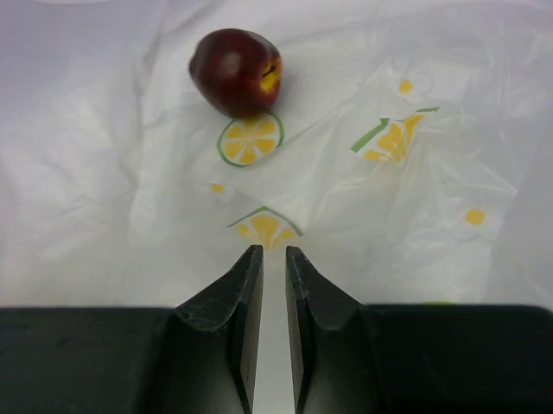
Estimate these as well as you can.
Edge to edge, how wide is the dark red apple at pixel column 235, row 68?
77 mm
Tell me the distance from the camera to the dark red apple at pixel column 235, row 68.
271 mm
